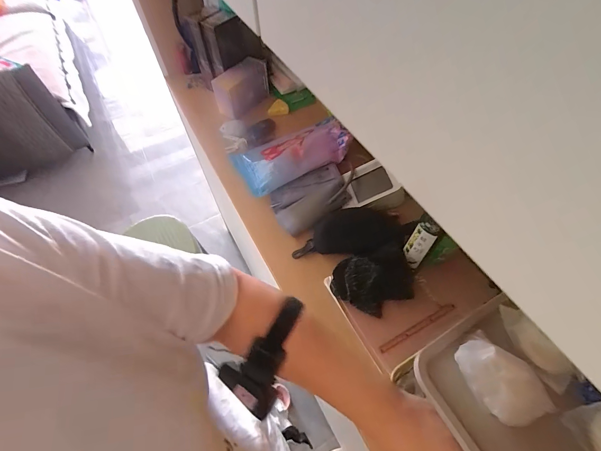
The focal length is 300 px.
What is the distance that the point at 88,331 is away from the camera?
0.187 meters

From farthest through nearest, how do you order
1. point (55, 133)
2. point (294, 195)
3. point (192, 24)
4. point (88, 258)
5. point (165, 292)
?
point (55, 133), point (192, 24), point (294, 195), point (165, 292), point (88, 258)

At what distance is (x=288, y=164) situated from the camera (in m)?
0.627

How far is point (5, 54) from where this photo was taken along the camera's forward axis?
199.7cm

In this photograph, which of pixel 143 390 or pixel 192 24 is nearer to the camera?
pixel 143 390

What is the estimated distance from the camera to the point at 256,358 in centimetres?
31.9

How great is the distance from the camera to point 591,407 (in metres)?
0.297

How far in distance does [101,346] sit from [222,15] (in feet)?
2.446

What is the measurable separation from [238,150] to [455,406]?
63.3 centimetres

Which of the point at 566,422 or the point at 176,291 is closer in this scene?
the point at 176,291

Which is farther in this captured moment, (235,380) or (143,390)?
(235,380)

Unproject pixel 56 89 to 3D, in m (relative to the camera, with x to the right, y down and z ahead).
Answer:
(-1.402, -0.779, 1.746)

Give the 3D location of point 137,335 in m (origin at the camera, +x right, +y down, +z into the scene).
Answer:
(-0.119, 0.080, 0.222)

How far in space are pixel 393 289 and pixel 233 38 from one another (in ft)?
2.259

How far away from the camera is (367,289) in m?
0.491

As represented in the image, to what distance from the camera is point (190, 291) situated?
0.866 ft

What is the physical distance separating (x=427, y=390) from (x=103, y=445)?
10.31 inches

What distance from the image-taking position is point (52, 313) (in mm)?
173

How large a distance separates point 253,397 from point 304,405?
1094 millimetres

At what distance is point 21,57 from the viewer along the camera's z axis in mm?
2006

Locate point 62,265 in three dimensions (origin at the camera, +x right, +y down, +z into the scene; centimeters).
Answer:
(-14.9, 2.5, 19.1)

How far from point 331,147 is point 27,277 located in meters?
0.551

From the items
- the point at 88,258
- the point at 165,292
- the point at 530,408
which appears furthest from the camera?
the point at 530,408
